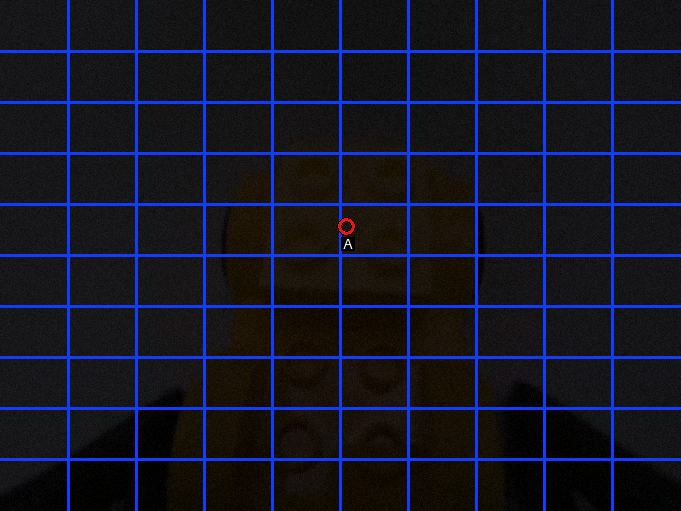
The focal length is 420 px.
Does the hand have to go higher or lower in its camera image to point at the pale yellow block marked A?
Up.

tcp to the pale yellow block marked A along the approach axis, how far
0.7 cm.

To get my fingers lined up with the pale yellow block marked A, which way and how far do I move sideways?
Left 0.1 cm.

